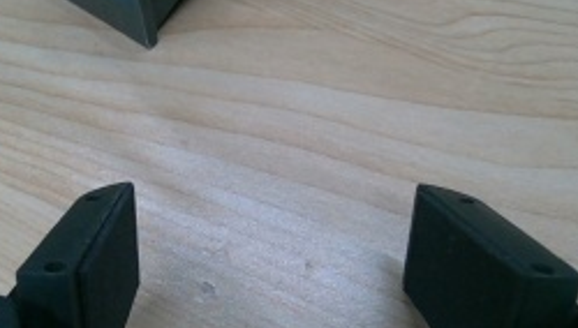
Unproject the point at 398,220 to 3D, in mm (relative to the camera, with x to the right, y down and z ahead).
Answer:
(25, 13, 121)

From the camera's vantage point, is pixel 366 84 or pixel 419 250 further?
pixel 366 84

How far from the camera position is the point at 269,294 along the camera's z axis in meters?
0.110

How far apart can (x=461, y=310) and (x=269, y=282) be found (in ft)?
0.144

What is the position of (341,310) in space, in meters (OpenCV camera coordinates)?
(0.011, 0.032, 0.109)

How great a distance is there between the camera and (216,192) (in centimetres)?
12.4

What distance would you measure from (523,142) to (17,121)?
0.135 meters

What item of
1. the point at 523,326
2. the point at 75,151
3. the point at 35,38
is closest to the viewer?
the point at 523,326

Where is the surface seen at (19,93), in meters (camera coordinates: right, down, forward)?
(-0.078, -0.021, 0.140)

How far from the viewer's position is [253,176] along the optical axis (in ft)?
0.415

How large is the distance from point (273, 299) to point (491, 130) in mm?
72

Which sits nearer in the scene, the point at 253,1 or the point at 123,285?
the point at 123,285

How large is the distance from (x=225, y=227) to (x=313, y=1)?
3.28 inches

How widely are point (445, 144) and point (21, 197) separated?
0.109 m

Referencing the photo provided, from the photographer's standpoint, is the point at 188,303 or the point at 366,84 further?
the point at 366,84

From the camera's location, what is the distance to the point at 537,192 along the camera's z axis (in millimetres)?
126

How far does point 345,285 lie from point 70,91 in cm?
9.4

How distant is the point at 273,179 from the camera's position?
12.6 centimetres

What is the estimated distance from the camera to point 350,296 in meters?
0.110

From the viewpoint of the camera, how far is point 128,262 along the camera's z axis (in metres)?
0.087

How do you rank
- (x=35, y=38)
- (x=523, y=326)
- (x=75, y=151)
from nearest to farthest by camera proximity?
(x=523, y=326), (x=75, y=151), (x=35, y=38)

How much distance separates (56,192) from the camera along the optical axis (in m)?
0.122

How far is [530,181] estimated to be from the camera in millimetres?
128
